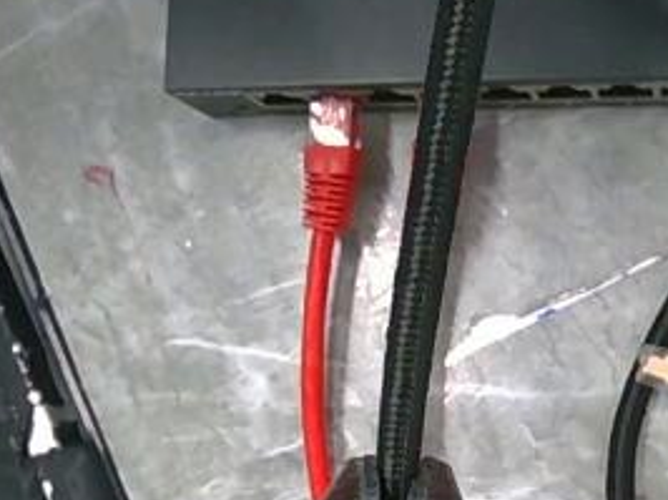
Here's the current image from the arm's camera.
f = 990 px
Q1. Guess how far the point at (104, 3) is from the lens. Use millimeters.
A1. 304 mm

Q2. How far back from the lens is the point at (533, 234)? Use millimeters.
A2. 249 mm

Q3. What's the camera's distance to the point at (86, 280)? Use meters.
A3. 0.295 m

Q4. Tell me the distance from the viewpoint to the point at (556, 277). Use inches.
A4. 9.7 in

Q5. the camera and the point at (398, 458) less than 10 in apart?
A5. Yes

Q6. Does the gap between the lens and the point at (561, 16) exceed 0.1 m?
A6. Yes

